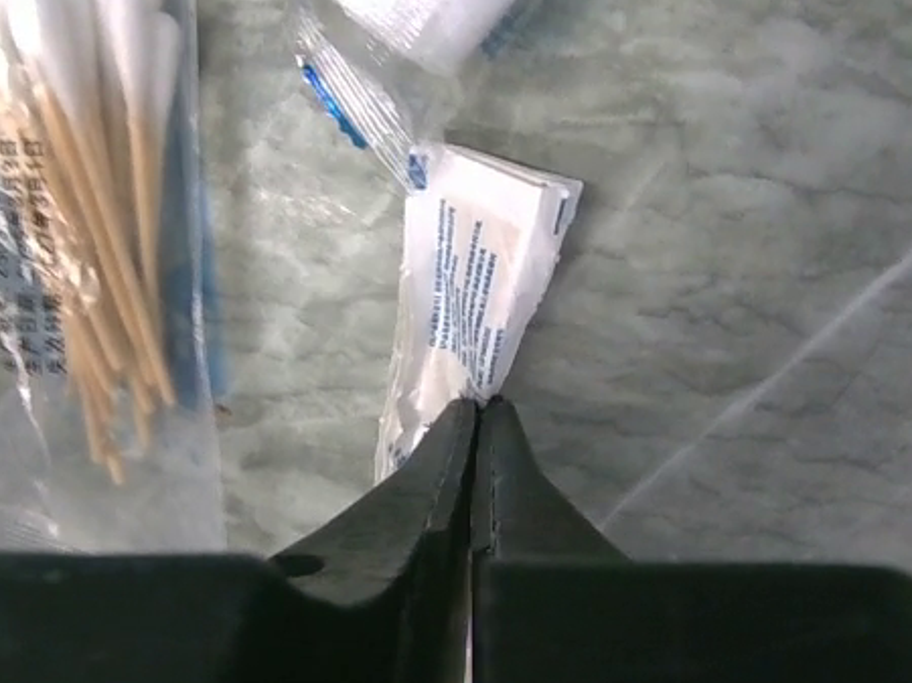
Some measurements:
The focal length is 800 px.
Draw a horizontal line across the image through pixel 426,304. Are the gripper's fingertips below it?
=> yes
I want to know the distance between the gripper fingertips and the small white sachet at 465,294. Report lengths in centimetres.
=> ~2.6 cm
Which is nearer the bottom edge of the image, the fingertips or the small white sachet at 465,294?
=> the fingertips
